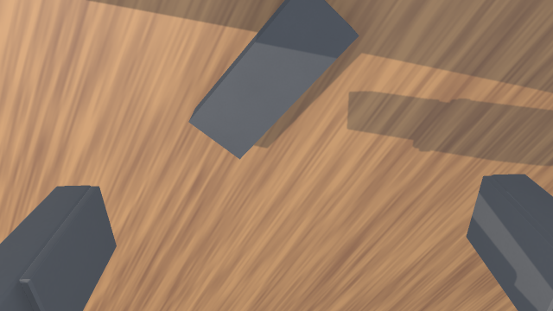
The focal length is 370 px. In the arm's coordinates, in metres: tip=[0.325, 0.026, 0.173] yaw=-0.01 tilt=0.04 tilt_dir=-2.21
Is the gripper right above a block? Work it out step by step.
Block: pixel (272, 73)
Going straight down, the gripper lands at: (285, 88)
Gap right in the image ≈ -0.006 m
Gap up in the image ≈ 0.008 m
Image right, in the arm's axes = (cos(yaw), sin(yaw)) = (cos(-0.01), sin(-0.01)) = (1.000, -0.010)
Image up, in the arm's axes = (-sin(yaw), cos(yaw)) = (0.010, 1.000)
Move = gap right · image right + gap up · image up = -0.006 · (1.000, -0.010) + 0.008 · (0.010, 1.000) = (-0.006, 0.008) m
Goal = tip + move = (0.325, 0.026) + (-0.006, 0.008) = (0.319, 0.034) m
Distance to move = √((-0.006)² + 0.008²) = 0.010 m
Lined up (within 0.02 m)? 0.010 < 0.02, so yes
